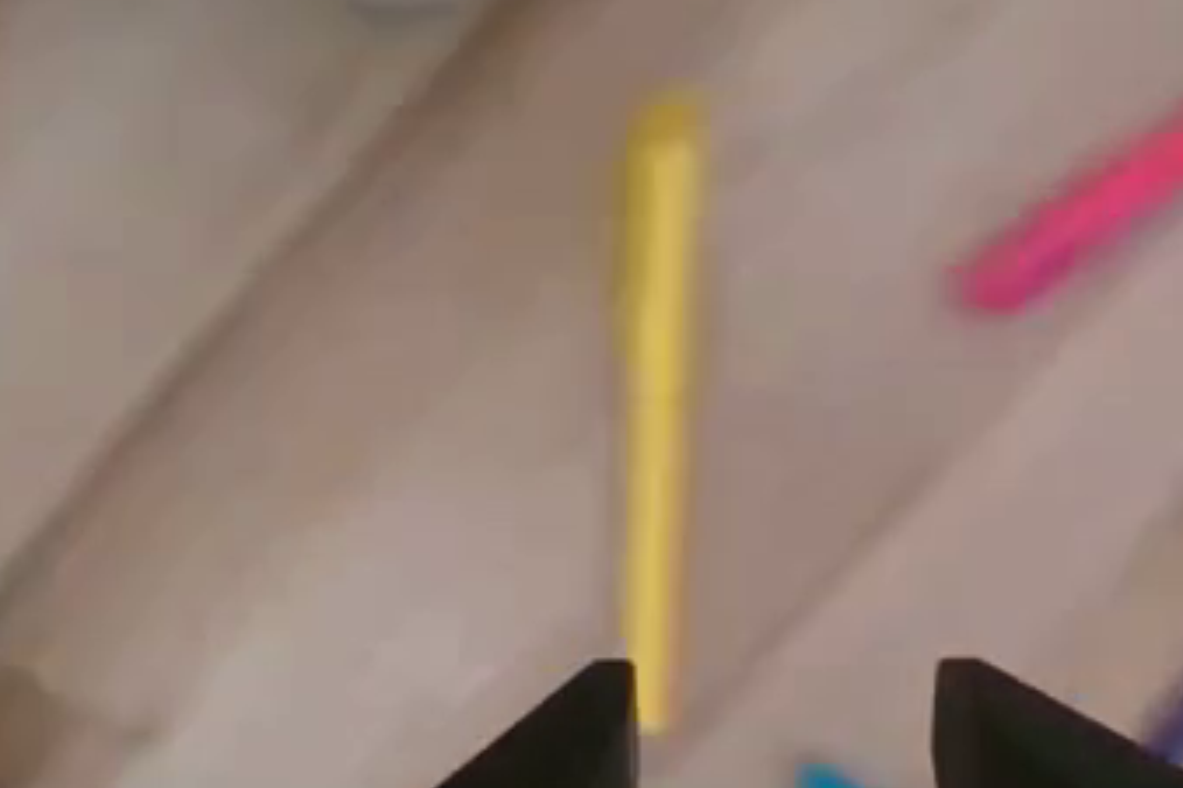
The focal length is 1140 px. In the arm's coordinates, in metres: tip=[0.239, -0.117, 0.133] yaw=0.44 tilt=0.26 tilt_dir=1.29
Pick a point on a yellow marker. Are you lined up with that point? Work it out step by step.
Yellow marker: pixel (656, 408)
Where the gripper would land: (629, 513)
Error right in the picture: about 0.006 m
Error up in the picture: about 0.023 m
Picture right, in the arm's axes = (cos(yaw), sin(yaw)) = (cos(0.44), sin(0.44)) = (0.905, 0.426)
Picture up, in the arm's axes = (-sin(yaw), cos(yaw)) = (-0.426, 0.905)
Move = error right * picture right + error up * picture up = 0.006 * (0.905, 0.426) + 0.023 * (-0.426, 0.905) = (-0.004, 0.023) m
New position = tip + move = (0.239, -0.117) + (-0.004, 0.023) = (0.235, -0.094) m
Distance to move = sqrt((-0.004)^2 + 0.023^2) = 0.023 m
Lined up (within 0.02 m)? 0.023 >= 0.02, so no
